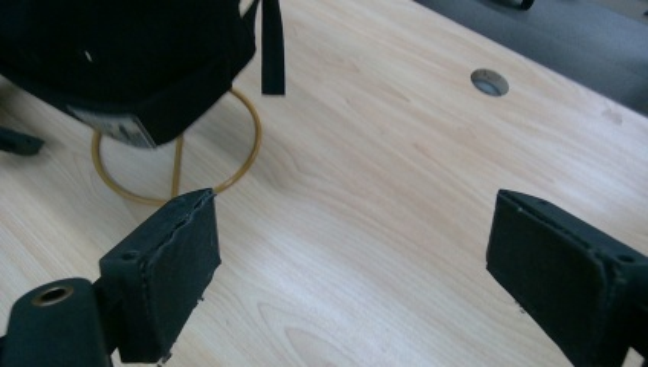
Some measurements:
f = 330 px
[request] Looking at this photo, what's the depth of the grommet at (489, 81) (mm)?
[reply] 421 millimeters.
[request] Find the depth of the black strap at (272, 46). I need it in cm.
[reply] 22.3 centimeters.
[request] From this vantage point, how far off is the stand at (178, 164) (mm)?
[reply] 313 millimeters.
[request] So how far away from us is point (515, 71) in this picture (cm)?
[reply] 43.8 centimeters.
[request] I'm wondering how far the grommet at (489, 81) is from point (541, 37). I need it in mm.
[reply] 1478 millimeters.
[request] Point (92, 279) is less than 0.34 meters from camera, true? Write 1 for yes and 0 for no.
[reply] 1
